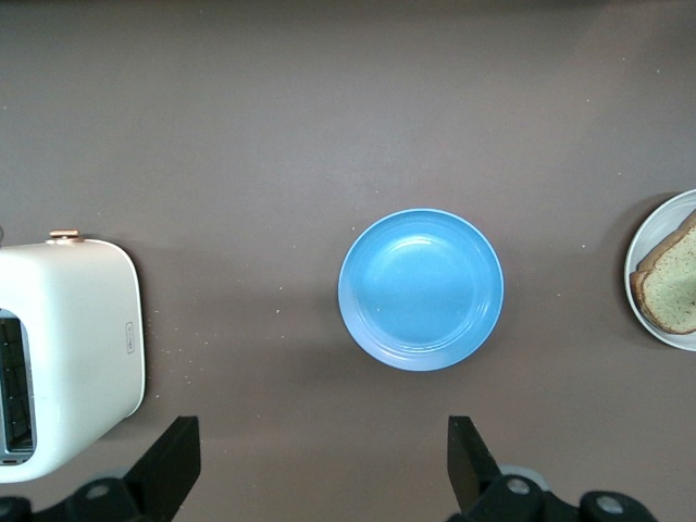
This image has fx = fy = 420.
In this camera frame, the fingers aim at the blue plate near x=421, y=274 once they move up.
In the photo, the cream toaster is found to the left of the gripper.
Relative to my fingers, the blue plate is on my right.
